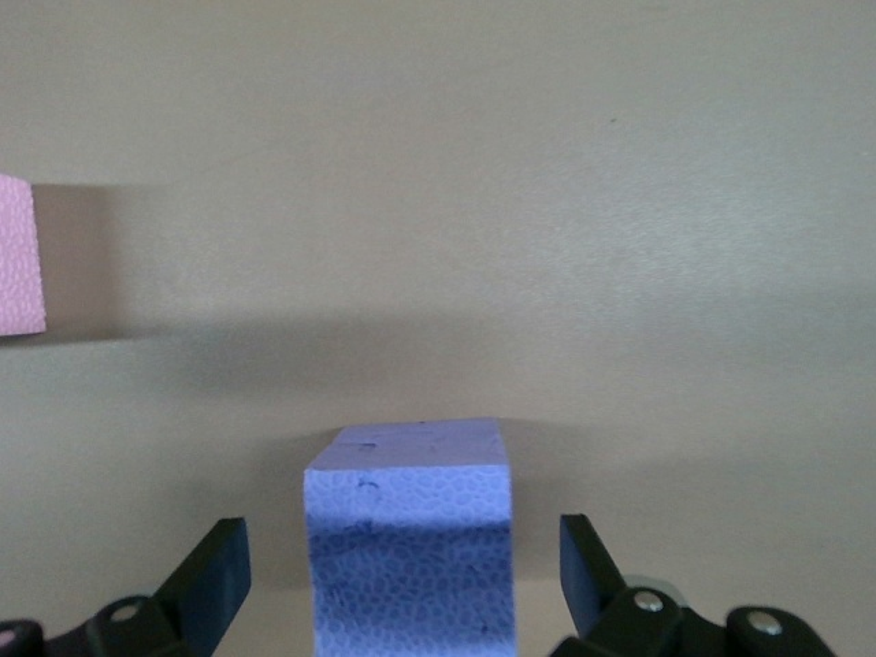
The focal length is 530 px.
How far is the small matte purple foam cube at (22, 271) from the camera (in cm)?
20.8
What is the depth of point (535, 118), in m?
0.203
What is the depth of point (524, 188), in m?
0.205
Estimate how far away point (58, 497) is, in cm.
21.5
